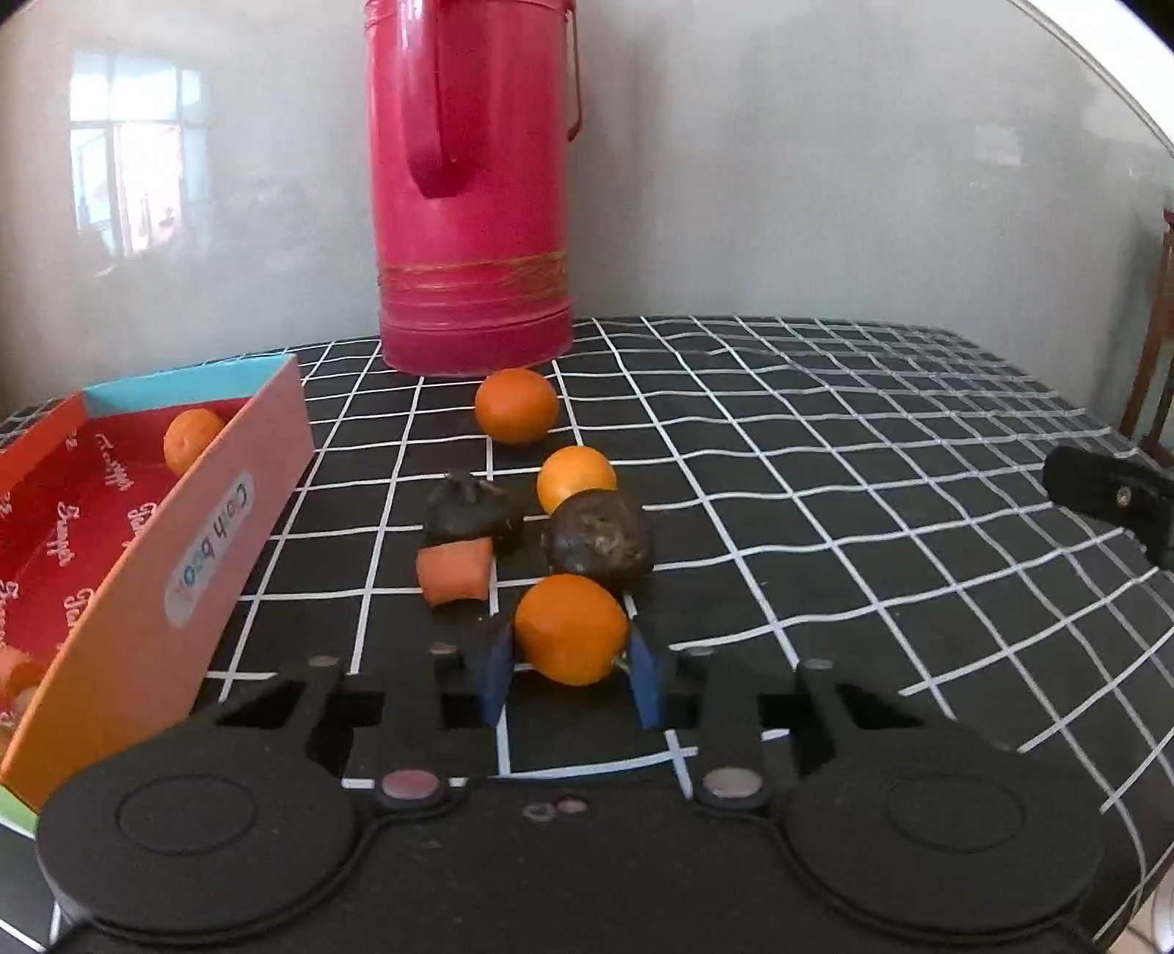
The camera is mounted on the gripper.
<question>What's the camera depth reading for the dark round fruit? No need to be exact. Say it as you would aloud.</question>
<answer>Seven inches</answer>
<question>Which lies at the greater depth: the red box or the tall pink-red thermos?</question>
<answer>The tall pink-red thermos</answer>
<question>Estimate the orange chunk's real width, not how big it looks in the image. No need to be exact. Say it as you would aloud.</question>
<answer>One inch</answer>
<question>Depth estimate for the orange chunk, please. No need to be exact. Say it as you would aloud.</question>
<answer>Seven inches</answer>
